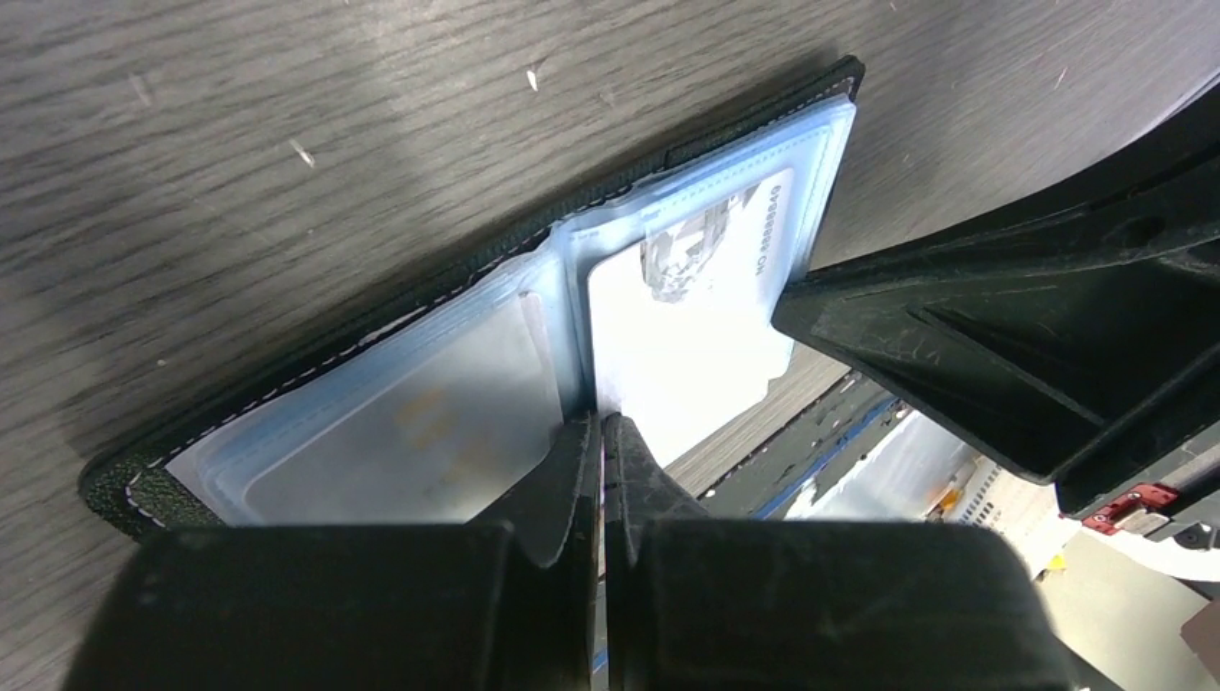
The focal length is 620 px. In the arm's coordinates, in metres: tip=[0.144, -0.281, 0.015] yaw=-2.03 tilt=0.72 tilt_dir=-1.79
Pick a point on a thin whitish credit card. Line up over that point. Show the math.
Thin whitish credit card: at (692, 353)
Going straight down, the gripper lands at: (584, 413)
Gap right in the picture: about 0.028 m
Gap up in the picture: about 0.009 m
Picture right, in the arm's axes = (cos(yaw), sin(yaw)) = (cos(-2.03), sin(-2.03)) = (-0.443, -0.896)
Picture up, in the arm's axes = (-sin(yaw), cos(yaw)) = (0.896, -0.443)
Move = gap right * picture right + gap up * picture up = 0.028 * (-0.443, -0.896) + 0.009 * (0.896, -0.443) = (-0.004, -0.029) m
Goal = tip + move = (0.144, -0.281) + (-0.004, -0.029) = (0.140, -0.310) m
Distance to move = sqrt((-0.004)^2 + (-0.029)^2) = 0.029 m
Lined up already (within 0.02 m)? 0.029 >= 0.02, so no
